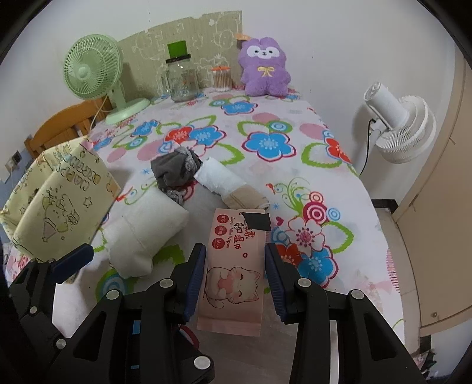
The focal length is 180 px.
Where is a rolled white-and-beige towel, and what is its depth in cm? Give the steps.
Pixel: (227, 183)
Opposite edges: (223, 201), (240, 177)
Apparent size = sqrt((240 - 223)^2 + (201 - 177)^2) = 29 px
Physical size: about 3.2 cm
Depth = focal length * physical size / apparent size = 180 * 3.2 / 29 = 19.9 cm
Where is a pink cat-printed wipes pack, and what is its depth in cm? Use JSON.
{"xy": [233, 266], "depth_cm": 11.2}
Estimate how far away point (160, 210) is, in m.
0.165
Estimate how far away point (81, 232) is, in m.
0.155
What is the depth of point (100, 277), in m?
0.144
